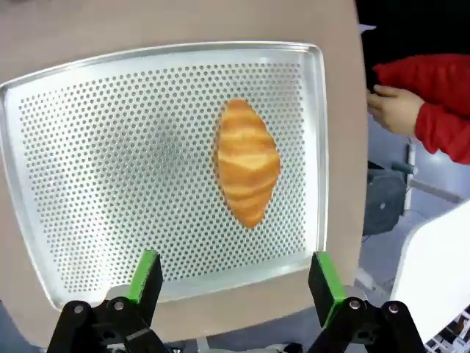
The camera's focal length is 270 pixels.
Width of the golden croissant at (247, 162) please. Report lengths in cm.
Something like 7.1 cm.
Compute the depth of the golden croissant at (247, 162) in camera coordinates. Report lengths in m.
Somewhere near 0.267 m.
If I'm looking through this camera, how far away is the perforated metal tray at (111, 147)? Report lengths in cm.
27.2 cm from the camera.
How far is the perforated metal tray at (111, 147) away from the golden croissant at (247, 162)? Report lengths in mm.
Roughly 152 mm.
